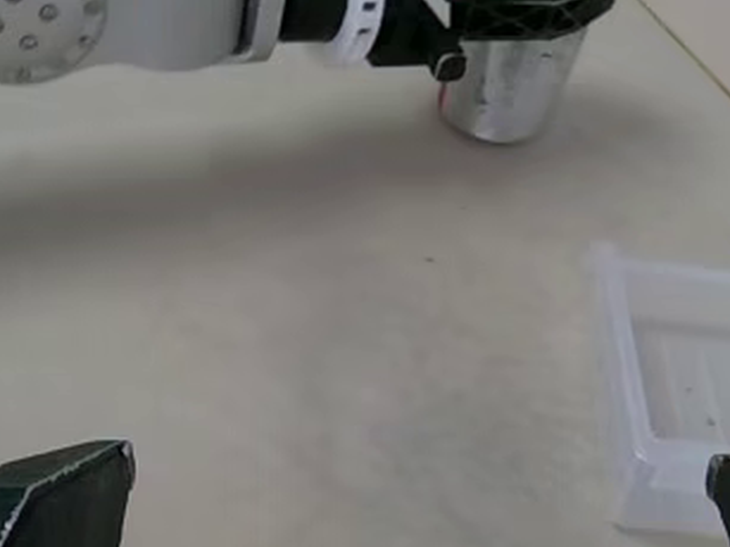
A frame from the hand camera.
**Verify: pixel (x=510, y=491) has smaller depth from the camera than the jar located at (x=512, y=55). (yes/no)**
yes

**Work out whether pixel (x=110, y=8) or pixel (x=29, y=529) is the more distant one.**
pixel (x=110, y=8)

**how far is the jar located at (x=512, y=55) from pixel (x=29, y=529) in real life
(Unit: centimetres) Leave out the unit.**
33.5

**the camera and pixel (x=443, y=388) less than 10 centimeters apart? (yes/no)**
no

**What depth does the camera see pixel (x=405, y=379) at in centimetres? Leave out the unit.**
30.3

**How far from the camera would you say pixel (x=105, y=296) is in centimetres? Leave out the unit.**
31.4

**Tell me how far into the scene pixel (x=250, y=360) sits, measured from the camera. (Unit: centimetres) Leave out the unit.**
30.2

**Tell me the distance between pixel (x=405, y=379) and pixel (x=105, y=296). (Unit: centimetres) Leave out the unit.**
10.4

